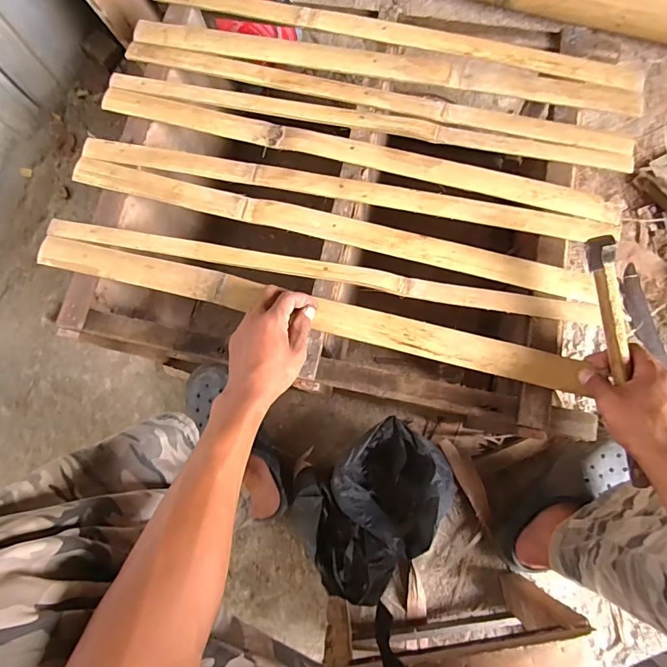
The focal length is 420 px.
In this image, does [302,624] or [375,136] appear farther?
[302,624]

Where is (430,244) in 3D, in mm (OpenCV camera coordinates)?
(116, -107, 501)

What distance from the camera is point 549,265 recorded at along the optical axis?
48.5cm

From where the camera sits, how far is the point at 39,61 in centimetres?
84.0

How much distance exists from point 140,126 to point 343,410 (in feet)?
1.76

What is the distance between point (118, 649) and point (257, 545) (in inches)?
19.47

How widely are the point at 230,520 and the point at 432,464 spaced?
370mm

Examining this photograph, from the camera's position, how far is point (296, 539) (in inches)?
27.69

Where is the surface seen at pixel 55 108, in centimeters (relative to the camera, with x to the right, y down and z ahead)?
(-59.8, -48.3, 90.0)

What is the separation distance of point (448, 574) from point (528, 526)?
157 mm

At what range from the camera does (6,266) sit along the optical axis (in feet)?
2.77

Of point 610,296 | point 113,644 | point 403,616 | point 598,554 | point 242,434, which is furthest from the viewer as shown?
point 403,616

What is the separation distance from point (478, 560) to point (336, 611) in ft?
0.83

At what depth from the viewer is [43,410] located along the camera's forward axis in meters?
0.77

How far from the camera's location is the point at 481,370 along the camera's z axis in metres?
0.47

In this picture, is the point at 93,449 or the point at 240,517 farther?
the point at 240,517

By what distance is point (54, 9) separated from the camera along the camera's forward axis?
814 millimetres

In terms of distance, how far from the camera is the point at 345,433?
73.9 centimetres

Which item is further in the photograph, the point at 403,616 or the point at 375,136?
the point at 403,616

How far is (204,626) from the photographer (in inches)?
11.09

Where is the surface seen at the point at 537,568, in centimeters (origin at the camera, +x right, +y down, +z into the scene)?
(30.7, 35.4, 63.2)

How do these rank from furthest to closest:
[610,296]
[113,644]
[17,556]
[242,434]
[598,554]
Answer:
[598,554]
[610,296]
[242,434]
[17,556]
[113,644]

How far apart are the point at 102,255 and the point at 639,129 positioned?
0.96 metres
